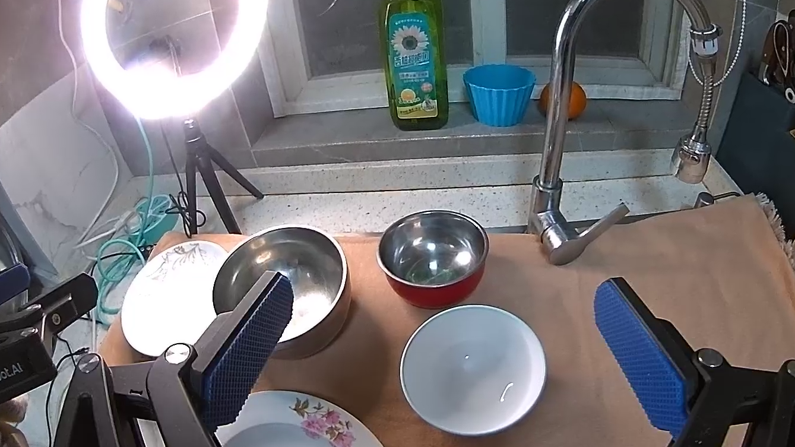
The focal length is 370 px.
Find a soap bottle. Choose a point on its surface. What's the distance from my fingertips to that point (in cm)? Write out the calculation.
Where the fingertips would meet: at (441, 274), depth ~ 12.9 cm
Soap bottle: at (415, 59), depth ~ 48.5 cm
Forward = object depth - fingertip depth = 48.5 - 12.9 = 35.6 cm
Right of the fingertips ~ -3.3 cm
Down from the fingertips ~ -19.3 cm
Distance = sqrt(forward**2 + right**2 + down**2) = sqrt(35.6**2 + (-3.3)**2 + (-19.3)**2) = 40.6 cm
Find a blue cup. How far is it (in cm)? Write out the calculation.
Location: (498, 93)
Opposite edges: (467, 95), (531, 95)
Apparent size = 531 - 467 = 64 px
True size ~ 9.5 cm
Depth = focal length * true size / apparent size = 370 * 9.5 / 64 = 54.9 cm
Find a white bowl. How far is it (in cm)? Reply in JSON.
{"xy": [472, 375], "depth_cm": 26.8}
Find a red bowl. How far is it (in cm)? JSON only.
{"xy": [433, 256], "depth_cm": 38.5}
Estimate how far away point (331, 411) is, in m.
0.24
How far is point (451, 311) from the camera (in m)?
0.28
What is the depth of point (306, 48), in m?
0.59
